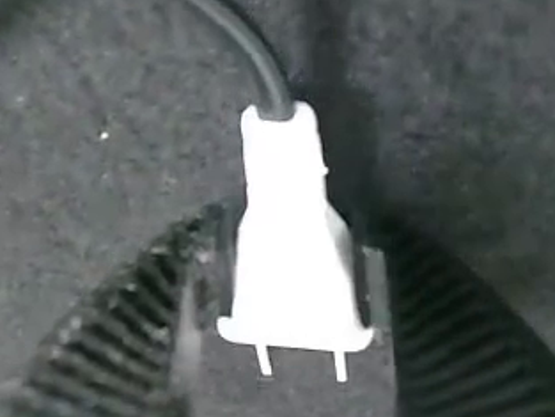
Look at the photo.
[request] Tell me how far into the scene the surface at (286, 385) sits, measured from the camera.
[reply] 15.3 centimetres
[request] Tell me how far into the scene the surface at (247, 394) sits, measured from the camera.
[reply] 15.7 centimetres
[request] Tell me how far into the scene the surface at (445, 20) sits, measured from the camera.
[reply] 9.7 centimetres
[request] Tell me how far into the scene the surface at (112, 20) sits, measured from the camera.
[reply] 10.7 centimetres
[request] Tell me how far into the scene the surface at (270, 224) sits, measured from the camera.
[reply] 11.2 centimetres
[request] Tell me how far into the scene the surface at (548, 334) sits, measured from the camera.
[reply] 13.0 centimetres
